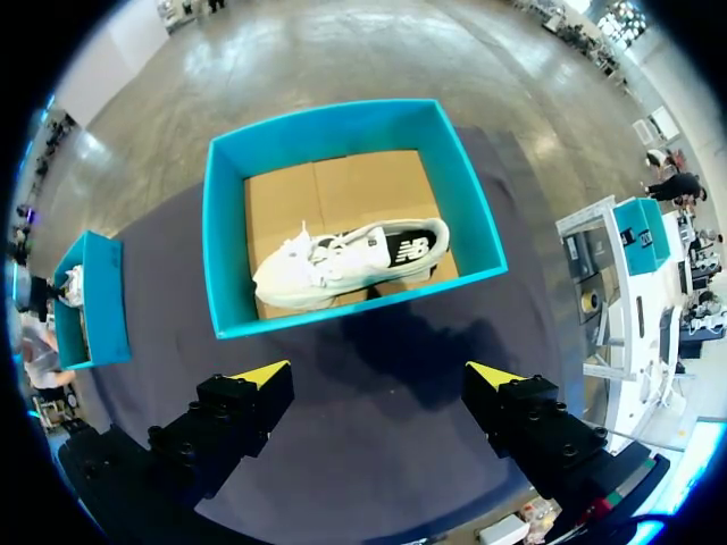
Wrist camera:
Which is nearer to us in this shot, the spot at pixel <545, 116> or the spot at pixel <187, 385>?
the spot at pixel <187, 385>
Is the spot at pixel <493, 350> less than 0.3 metres out from the lens? Answer yes or no.
no
What's the range from the camera to the spot at pixel <458, 382>?
about 0.391 metres
Of the spot at pixel <323, 76> and the spot at pixel <379, 343>, which lies nearer to the camera?
the spot at pixel <379, 343>
For this image, determine the depth of the spot at pixel <195, 353>.
about 0.340 metres
In three-dimensional space, how far apart are the spot at pixel <545, 116> and the spot at pixel <195, 353>?
about 3.112 metres
